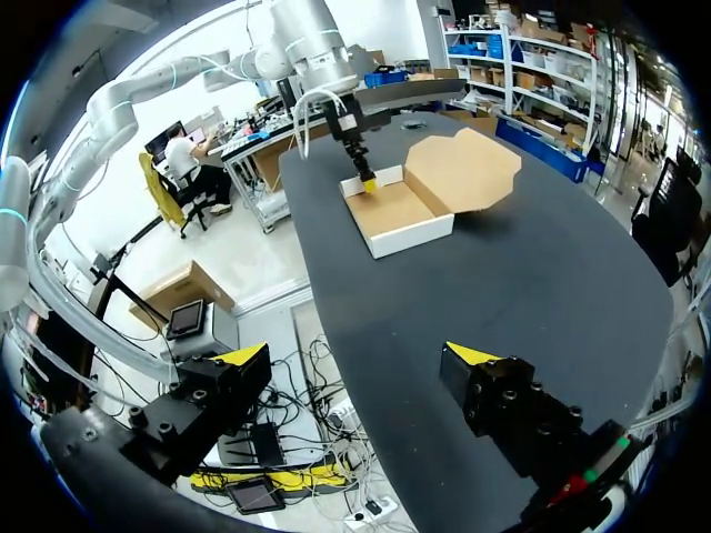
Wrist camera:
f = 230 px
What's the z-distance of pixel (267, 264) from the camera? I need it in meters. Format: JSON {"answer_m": 1.52}
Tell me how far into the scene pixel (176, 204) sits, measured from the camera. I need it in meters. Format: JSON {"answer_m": 1.90}
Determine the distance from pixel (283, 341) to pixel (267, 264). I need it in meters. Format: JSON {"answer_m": 0.66}
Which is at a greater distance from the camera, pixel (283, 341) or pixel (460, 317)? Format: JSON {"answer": "pixel (283, 341)"}
